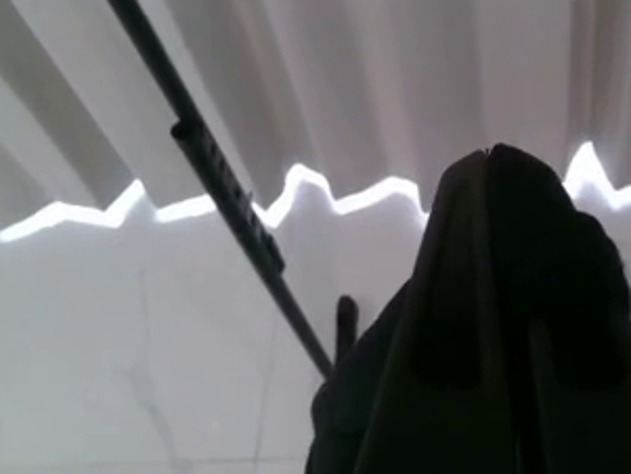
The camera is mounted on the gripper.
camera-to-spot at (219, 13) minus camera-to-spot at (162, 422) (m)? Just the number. -0.24
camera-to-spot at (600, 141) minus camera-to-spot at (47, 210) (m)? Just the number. -0.37
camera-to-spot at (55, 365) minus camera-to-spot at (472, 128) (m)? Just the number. 0.20
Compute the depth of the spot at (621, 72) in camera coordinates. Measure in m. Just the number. 1.10
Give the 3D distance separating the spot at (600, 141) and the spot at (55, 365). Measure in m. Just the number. 1.16
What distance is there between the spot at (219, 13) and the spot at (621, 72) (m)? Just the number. 0.68
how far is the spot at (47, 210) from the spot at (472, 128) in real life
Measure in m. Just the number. 0.97
